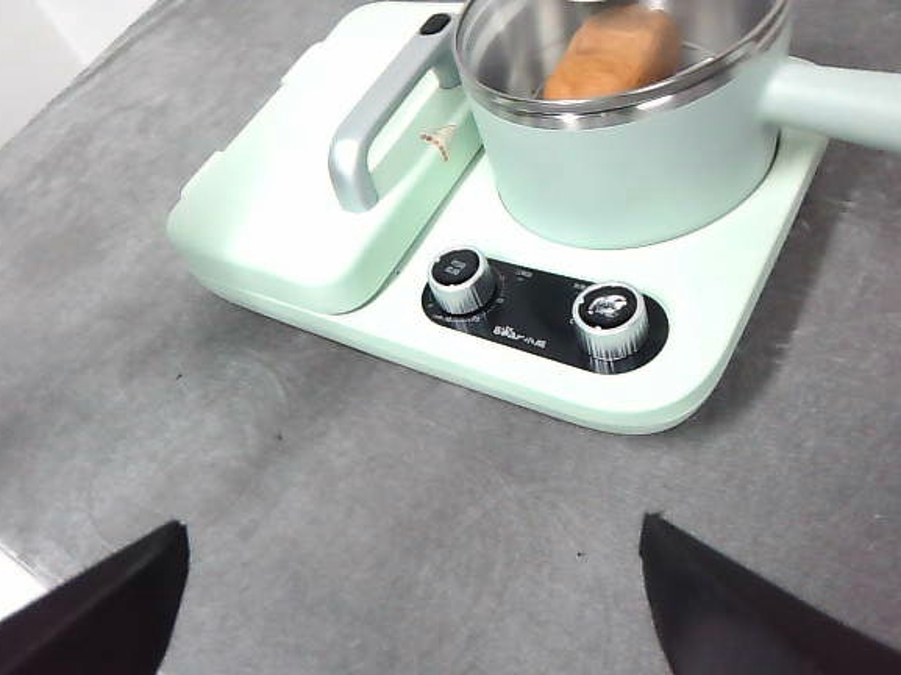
### Would a move to the left bring the gripper in line with the steamer? Answer in JSON.
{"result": false}

### Move the jaws to point at the potato: how far each way (centimetres)? Answer in JSON. Use signs: + is right and down.
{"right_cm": 9.2, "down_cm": -9.2}

### Looking at the wrist camera feed, what's the up/down separation between the steamer and the gripper's pointing line (centimetres)? Answer in JSON. Positive means down.
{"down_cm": -3.9}

### How far must I push the gripper forward so the fingertips line up with the potato (centimetres)? Answer in JSON.
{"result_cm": 25.8}

### how far ahead of the gripper tips is the steamer along its axis
Measure in centimetres. Answer in JSON.
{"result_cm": 23.9}

